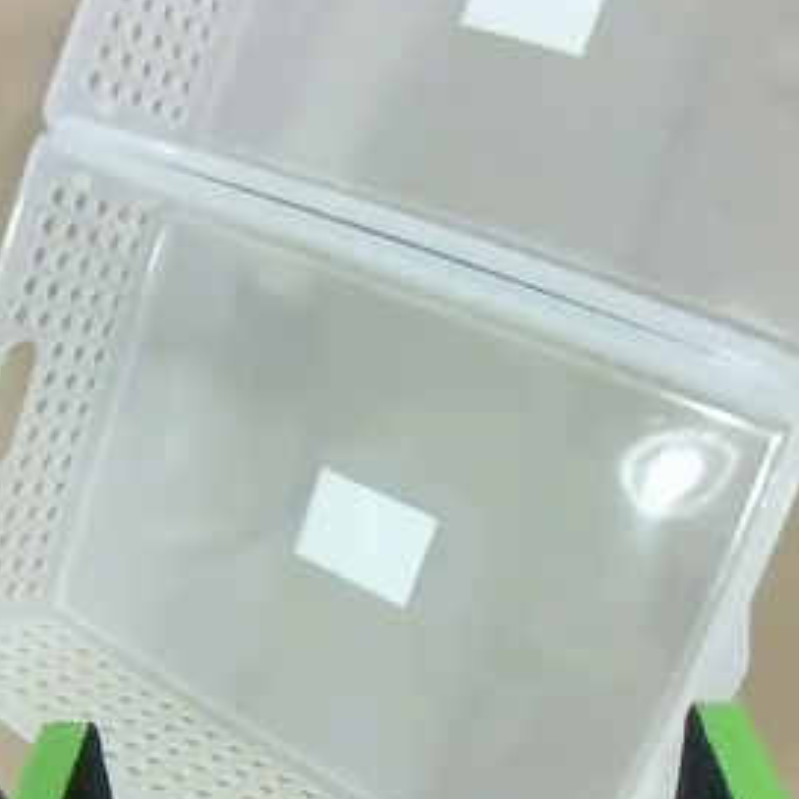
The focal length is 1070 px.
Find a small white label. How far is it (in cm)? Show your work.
Location: (361, 532)
Edges: (308, 512), (421, 563)
Apparent size = √((421 - 308)² + (563 - 512)²) = 124 px
Physical size ≈ 4.7 cm
Depth = focal length · physical size / apparent size = 1070 · 4.7 / 124 = 40.6 cm
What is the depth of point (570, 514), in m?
0.352
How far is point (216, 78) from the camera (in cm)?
41.4
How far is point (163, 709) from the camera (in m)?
0.409
